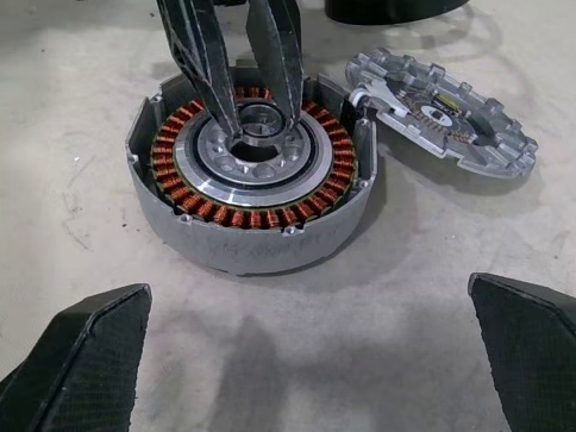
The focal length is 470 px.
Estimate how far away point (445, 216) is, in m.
0.186
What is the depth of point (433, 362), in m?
0.152
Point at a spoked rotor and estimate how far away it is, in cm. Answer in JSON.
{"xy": [395, 17], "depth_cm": 23.1}
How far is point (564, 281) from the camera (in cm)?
17.1
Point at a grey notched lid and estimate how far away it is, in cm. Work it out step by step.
Position in the image: (445, 111)
Edges: (351, 59), (532, 168)
Apparent size = sqrt((532 - 351)^2 + (168 - 59)^2) = 211 px
Real size: about 8.7 cm
Depth = focal length * real size / apparent size = 470 * 8.7 / 211 = 19.4 cm
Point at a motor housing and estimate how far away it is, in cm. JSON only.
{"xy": [254, 232], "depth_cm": 14.3}
